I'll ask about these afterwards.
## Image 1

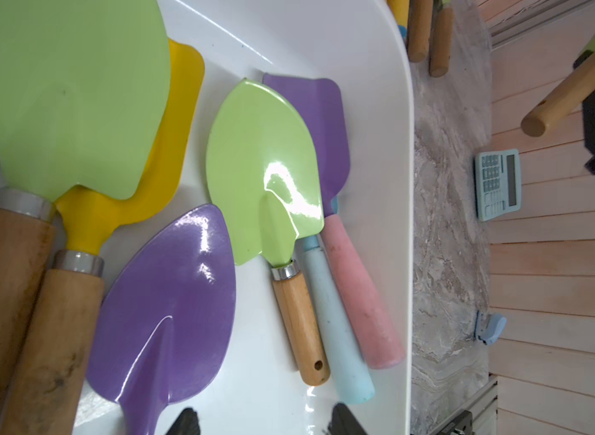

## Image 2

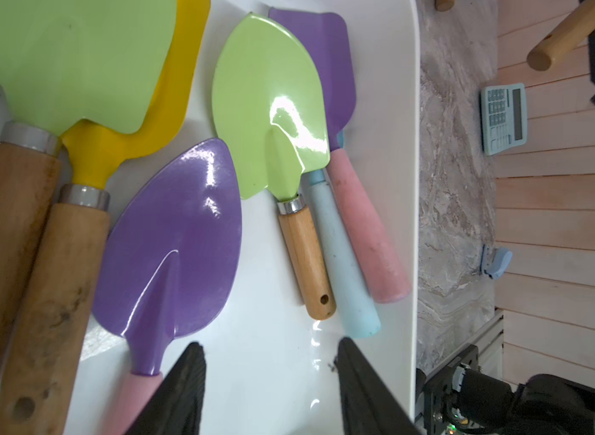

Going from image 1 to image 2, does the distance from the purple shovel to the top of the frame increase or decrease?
decrease
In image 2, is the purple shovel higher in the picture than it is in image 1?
yes
